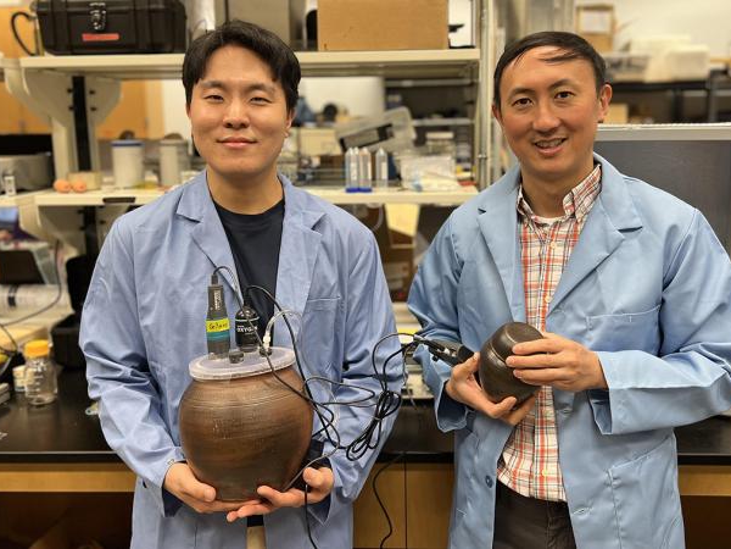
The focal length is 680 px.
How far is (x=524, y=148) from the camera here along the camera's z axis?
1234mm

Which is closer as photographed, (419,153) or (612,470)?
(612,470)

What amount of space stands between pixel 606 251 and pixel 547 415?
12.8 inches

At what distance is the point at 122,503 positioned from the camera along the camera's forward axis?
217cm

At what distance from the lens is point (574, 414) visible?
125 centimetres

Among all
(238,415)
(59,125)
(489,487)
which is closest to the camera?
(238,415)

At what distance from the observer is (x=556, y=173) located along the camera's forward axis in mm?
1231

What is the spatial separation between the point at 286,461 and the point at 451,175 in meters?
1.22

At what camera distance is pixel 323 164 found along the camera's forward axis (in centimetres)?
230

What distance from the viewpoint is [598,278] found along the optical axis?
4.07ft

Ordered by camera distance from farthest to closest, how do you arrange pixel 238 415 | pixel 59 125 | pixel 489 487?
pixel 59 125
pixel 489 487
pixel 238 415

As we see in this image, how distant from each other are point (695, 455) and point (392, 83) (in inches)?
152

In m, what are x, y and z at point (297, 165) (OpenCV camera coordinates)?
(-0.22, -0.36, 2.24)

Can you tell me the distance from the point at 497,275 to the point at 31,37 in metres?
4.09

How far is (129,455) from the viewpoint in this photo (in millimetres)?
1235

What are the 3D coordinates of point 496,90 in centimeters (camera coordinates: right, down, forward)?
(25, -35, 130)

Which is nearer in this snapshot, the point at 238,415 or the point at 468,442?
the point at 238,415

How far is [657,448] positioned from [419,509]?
24.9 inches

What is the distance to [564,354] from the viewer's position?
1.14 metres

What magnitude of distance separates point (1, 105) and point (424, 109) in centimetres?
317

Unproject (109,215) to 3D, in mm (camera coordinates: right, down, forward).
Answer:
(-865, -200, 2336)

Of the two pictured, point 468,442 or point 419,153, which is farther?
point 419,153

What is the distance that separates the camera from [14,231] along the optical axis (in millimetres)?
4541
